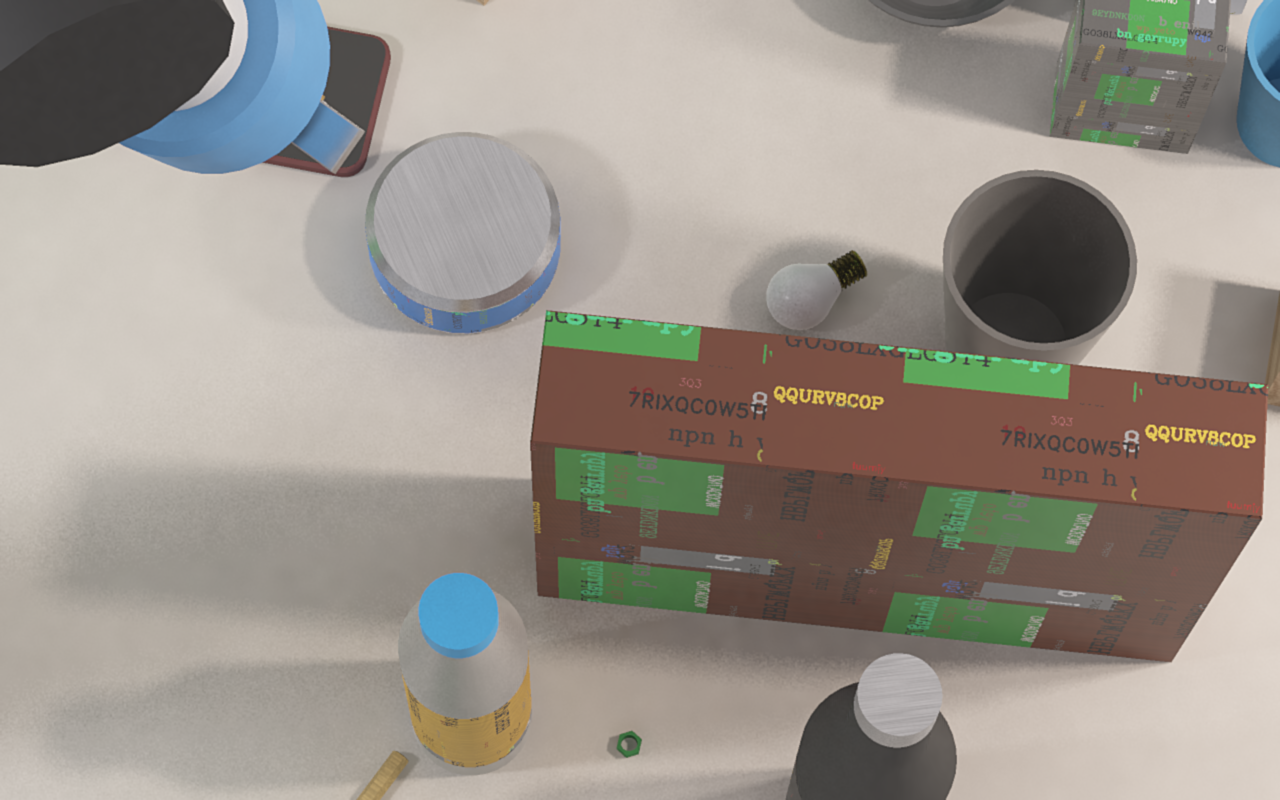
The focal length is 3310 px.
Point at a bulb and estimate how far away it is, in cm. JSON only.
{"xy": [811, 290], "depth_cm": 143.7}
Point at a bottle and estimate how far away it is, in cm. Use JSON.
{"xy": [878, 738], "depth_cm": 117.4}
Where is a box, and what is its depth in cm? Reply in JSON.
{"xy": [1139, 71], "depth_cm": 142.1}
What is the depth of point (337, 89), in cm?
148.8
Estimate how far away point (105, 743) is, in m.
1.394
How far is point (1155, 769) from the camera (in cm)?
139.7
